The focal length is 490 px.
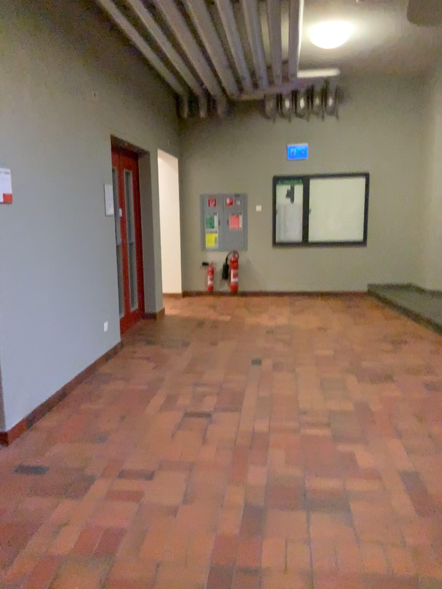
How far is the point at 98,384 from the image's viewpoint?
418 cm

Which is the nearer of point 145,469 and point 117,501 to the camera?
point 117,501

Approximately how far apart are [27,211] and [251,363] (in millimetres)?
2535

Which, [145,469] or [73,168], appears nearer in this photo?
[145,469]

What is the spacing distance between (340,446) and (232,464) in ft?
2.32

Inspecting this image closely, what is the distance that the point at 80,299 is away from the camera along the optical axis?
418 cm

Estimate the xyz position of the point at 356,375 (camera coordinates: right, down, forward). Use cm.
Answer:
(123, 79, 443)

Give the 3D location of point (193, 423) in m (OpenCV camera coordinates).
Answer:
(-0.19, 0.94, 3.41)

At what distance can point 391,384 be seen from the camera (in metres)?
4.19

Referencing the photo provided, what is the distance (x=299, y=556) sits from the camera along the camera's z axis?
206 cm

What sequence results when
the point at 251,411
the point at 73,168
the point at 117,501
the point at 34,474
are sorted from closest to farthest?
the point at 117,501 < the point at 34,474 < the point at 251,411 < the point at 73,168

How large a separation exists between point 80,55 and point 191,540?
3.76 metres

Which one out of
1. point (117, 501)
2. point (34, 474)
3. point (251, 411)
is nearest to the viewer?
point (117, 501)

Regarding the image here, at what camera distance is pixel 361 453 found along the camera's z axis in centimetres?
295

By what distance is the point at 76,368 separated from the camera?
13.6 ft

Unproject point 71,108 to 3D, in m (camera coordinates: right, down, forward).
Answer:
(-1.19, -1.44, 3.92)

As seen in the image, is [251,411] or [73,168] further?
[73,168]

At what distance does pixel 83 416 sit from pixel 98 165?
2.31 m

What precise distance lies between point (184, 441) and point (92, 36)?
3.51m

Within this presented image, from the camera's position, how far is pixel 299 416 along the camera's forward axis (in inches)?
139

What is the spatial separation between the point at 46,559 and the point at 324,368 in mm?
3114

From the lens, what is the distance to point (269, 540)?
2.16 m

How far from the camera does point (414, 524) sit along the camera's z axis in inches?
89.6
